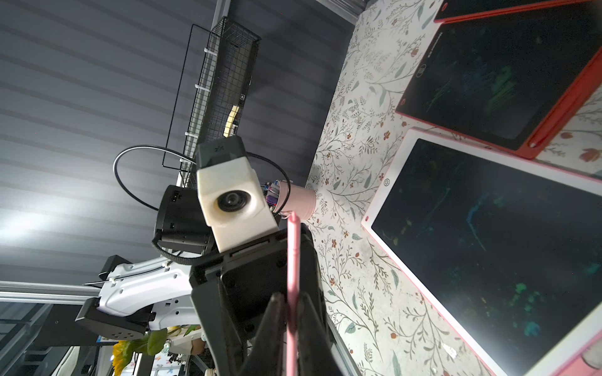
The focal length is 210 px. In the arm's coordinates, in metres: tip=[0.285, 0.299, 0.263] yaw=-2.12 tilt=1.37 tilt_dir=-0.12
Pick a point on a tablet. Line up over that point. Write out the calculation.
Tablet: pixel (486, 222)
Where the gripper would land: (549, 331)
Gap right in the picture ≈ 0.000 m
Gap up in the picture ≈ 0.096 m
Picture right, in the arm's axes = (cos(yaw), sin(yaw)) = (cos(-2.12), sin(-2.12)) = (-0.522, -0.853)
Picture up, in the arm's axes = (-sin(yaw), cos(yaw)) = (0.853, -0.522)
Move = gap right * picture right + gap up * picture up = 0.000 * (-0.522, -0.853) + 0.096 * (0.853, -0.522) = (0.082, -0.050) m
Target = tip + move = (0.285, 0.299) + (0.082, -0.050) = (0.367, 0.249) m
Length of the move = sqrt(0.082^2 + (-0.050)^2) = 0.096 m
Lined up before the move (within 0.02 m)? 0.096 >= 0.02, so no
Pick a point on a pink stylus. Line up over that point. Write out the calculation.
Pink stylus: pixel (293, 220)
Where the gripper would land: (549, 331)
Gap right in the picture ≈ 0.024 m (measured parallel to the ground, though from here the point appears left of the landing spot)
Gap up in the picture ≈ 0.025 m
Picture right, in the arm's axes = (cos(yaw), sin(yaw)) = (cos(-2.12), sin(-2.12)) = (-0.522, -0.853)
Picture up, in the arm's axes = (-sin(yaw), cos(yaw)) = (0.853, -0.522)
Move = gap right * picture right + gap up * picture up = 0.024 * (-0.522, -0.853) + 0.025 * (0.853, -0.522) = (0.009, -0.034) m
Target = tip + move = (0.285, 0.299) + (0.009, -0.034) = (0.294, 0.265) m
Length of the move = sqrt(0.009^2 + (-0.034)^2) = 0.035 m
Lined up before the move (within 0.02 m)? 0.035 >= 0.02, so no
